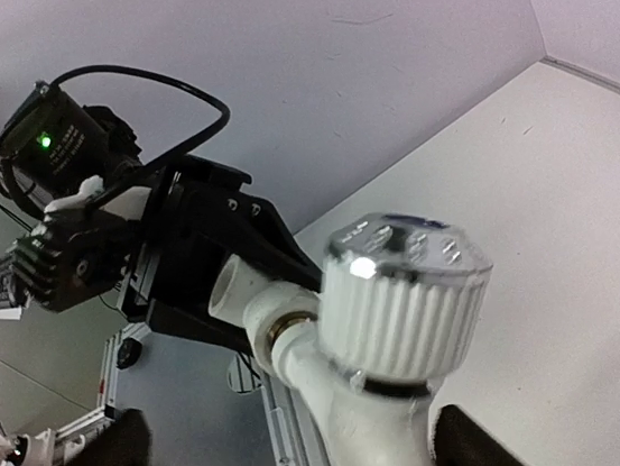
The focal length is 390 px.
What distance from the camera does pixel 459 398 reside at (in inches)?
16.13

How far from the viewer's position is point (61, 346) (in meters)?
1.337

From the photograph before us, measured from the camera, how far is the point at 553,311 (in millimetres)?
402

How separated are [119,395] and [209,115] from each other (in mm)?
660

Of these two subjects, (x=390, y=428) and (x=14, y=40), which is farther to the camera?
(x=14, y=40)

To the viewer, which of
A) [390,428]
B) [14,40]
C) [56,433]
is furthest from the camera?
[56,433]

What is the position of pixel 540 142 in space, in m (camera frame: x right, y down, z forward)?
(0.396, -0.155, 0.571)

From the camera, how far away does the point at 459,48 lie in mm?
679

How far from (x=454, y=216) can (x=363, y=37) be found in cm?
35.3

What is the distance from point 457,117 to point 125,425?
2.638 ft

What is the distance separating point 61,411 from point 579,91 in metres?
2.337

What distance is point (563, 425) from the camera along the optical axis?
0.315 meters

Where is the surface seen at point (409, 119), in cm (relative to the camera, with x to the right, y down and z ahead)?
(20.3, -22.8, 74.2)

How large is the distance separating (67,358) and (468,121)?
5.580 feet

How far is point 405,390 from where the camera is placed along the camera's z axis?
9.3cm

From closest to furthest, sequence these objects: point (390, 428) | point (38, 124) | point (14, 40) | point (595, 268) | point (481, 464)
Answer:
1. point (481, 464)
2. point (390, 428)
3. point (38, 124)
4. point (595, 268)
5. point (14, 40)

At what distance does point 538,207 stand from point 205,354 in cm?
63.7

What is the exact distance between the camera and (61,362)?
138.6 centimetres

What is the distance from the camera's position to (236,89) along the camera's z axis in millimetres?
633

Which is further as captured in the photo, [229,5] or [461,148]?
[461,148]

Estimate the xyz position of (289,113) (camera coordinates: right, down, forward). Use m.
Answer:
(-0.036, -0.217, 0.683)

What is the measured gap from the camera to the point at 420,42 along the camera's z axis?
0.657 m

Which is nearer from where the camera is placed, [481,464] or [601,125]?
[481,464]
